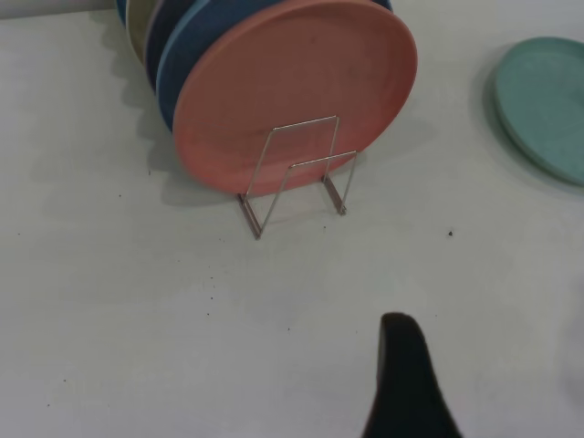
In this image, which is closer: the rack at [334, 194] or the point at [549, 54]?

Should be the rack at [334, 194].

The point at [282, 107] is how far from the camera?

44.8 centimeters, roughly.

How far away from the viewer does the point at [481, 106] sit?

Its depth is about 61.5 centimeters.

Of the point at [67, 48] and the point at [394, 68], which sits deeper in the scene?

The point at [67, 48] is farther.

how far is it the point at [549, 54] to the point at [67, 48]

It's about 52.8 centimeters.

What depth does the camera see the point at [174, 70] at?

About 39.5 centimeters from the camera.

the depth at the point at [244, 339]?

Depth: 44.4 centimeters.

